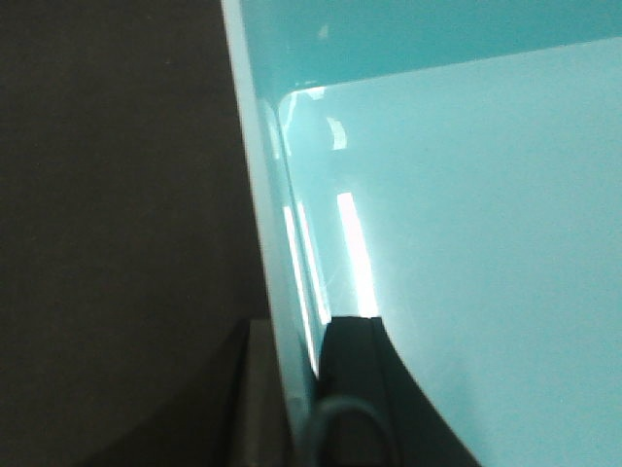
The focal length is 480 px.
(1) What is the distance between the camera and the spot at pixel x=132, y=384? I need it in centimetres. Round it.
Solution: about 38 centimetres
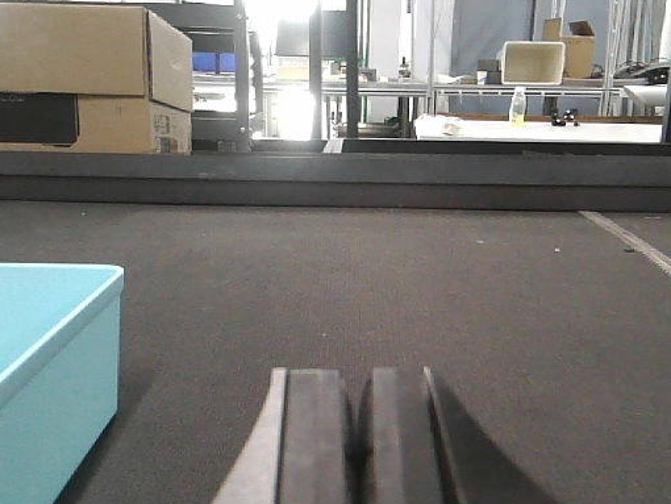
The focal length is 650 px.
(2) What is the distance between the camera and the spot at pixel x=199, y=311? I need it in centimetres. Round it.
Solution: about 60 centimetres
